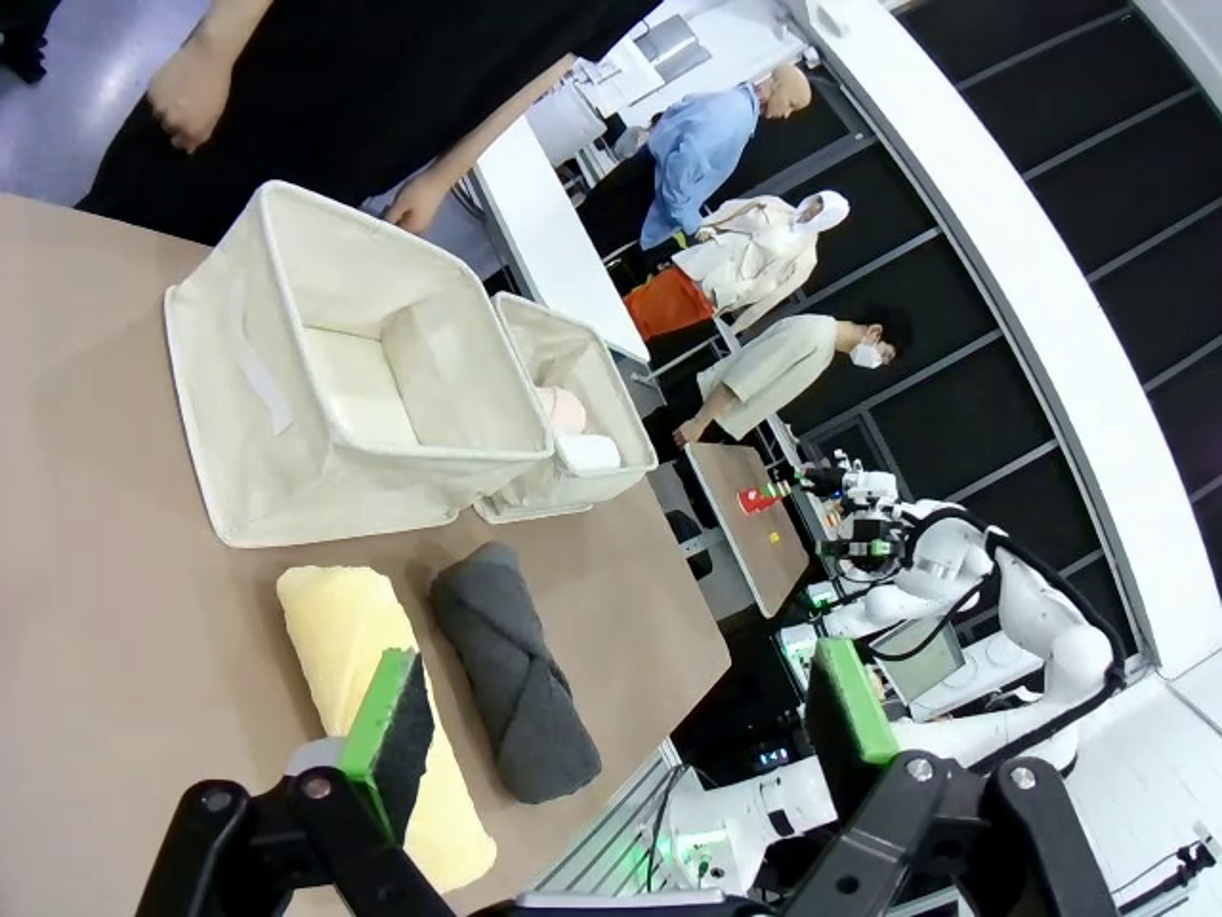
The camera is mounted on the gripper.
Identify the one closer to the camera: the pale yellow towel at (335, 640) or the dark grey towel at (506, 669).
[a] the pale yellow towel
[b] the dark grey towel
a

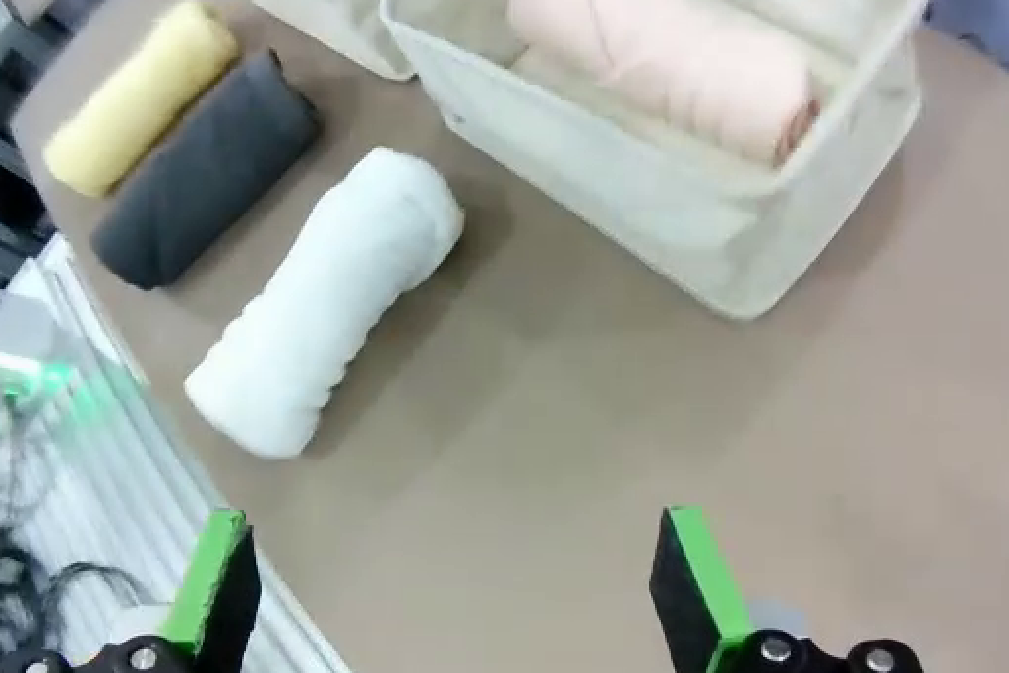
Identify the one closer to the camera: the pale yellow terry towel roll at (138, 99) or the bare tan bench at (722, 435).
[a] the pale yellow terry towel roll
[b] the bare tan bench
b

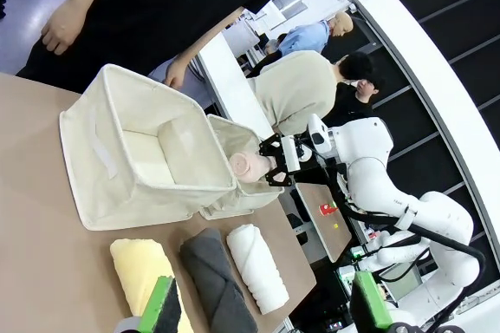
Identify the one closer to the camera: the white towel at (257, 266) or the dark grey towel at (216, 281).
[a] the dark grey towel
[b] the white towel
a

